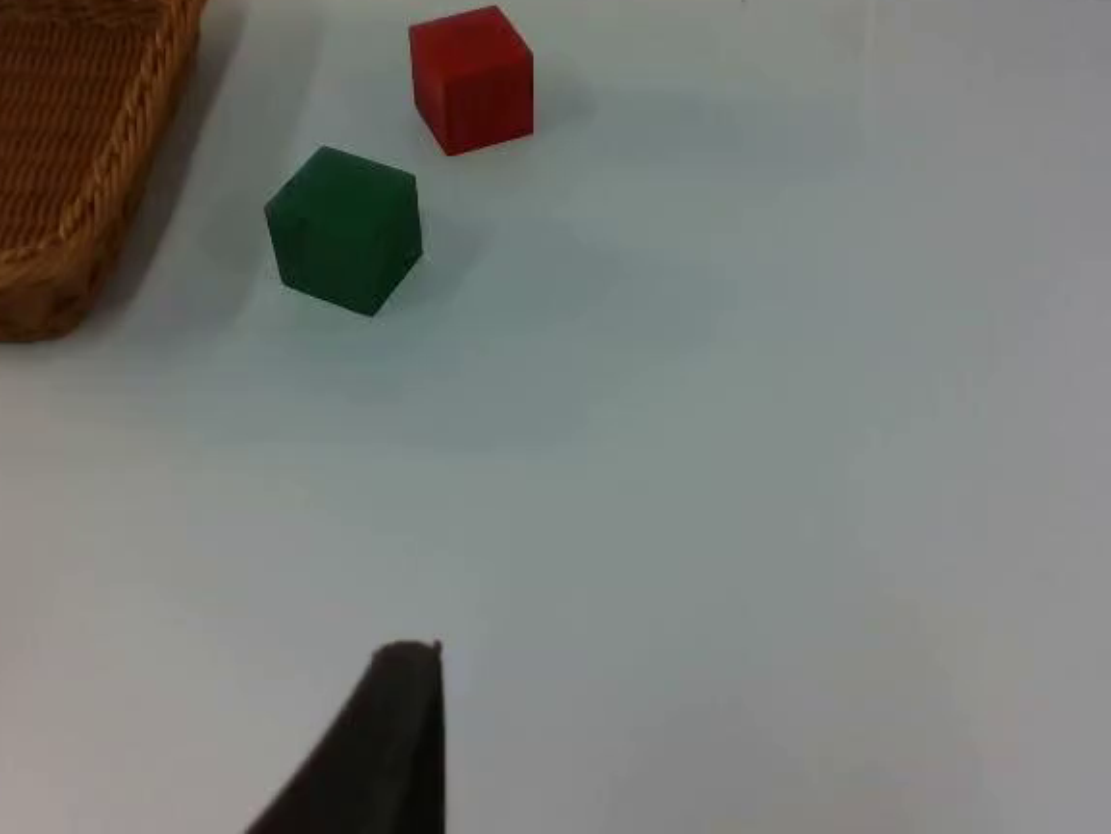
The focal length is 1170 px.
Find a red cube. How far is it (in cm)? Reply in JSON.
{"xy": [472, 78], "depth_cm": 57.7}
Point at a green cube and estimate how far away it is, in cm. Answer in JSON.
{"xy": [345, 228], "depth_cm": 50.8}
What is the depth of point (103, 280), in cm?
54.0
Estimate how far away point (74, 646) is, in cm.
43.1
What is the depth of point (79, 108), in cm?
62.2
